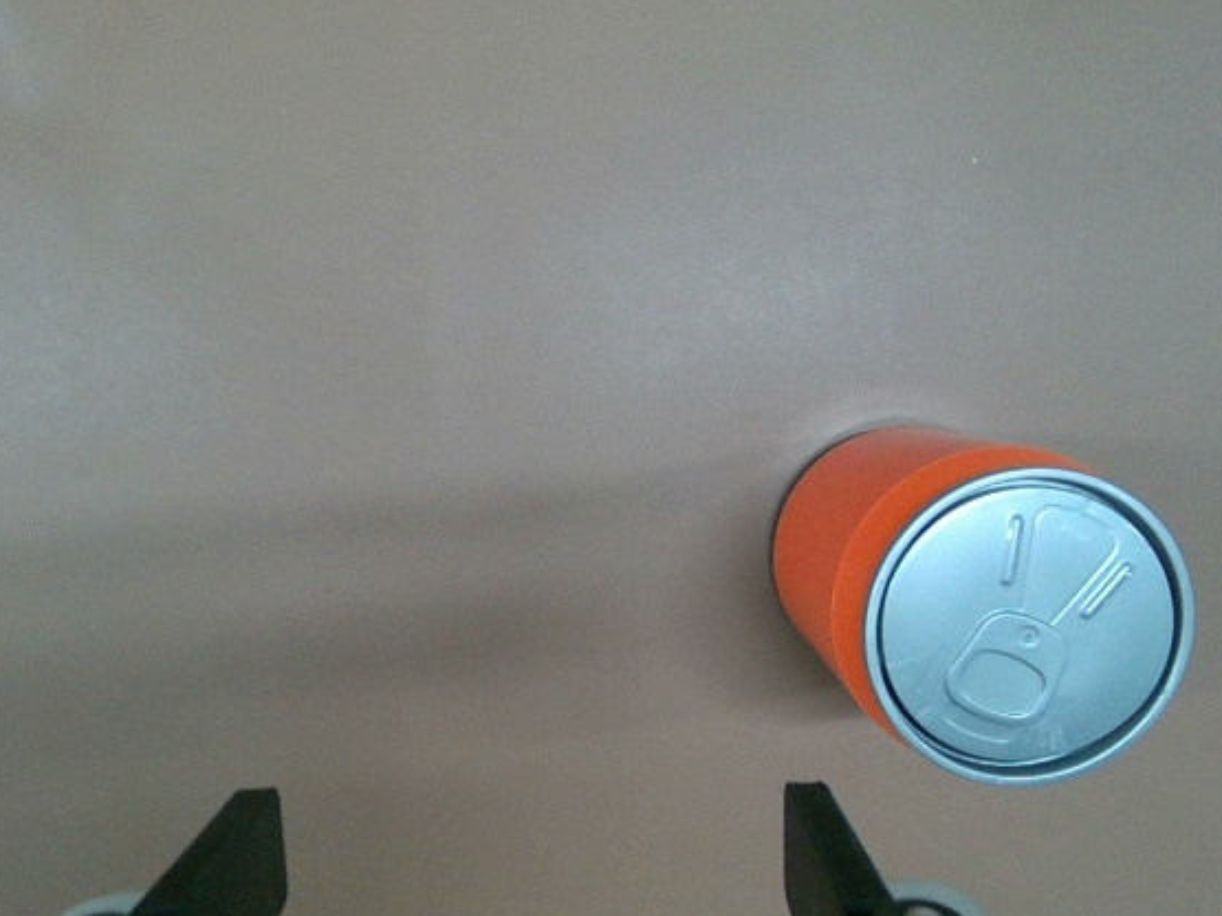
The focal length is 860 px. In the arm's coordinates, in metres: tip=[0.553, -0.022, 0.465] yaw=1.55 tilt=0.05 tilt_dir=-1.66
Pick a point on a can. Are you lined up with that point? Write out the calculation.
Can: at (985, 589)
Where the gripper would land: (604, 497)
Gap right in the image ≈ 0.198 m
Gap up in the image ≈ -0.025 m
Image right, in the arm's axes = (cos(yaw), sin(yaw)) = (cos(1.55), sin(1.55)) = (0.021, 1.000)
Image up, in the arm's axes = (-sin(yaw), cos(yaw)) = (-1.000, 0.021)
Move = gap right × image right + gap up × image up = 0.198 × (0.021, 1.000) + (-0.025) × (-1.000, 0.021) = (0.029, 0.197) m
Target = tip + move = (0.553, -0.022) + (0.029, 0.197) = (0.582, 0.175) m
Length of the move = √(0.029² + 0.197²) = 0.199 m
Lined up (within 0.02 m)? 0.199 ≥ 0.02, so no
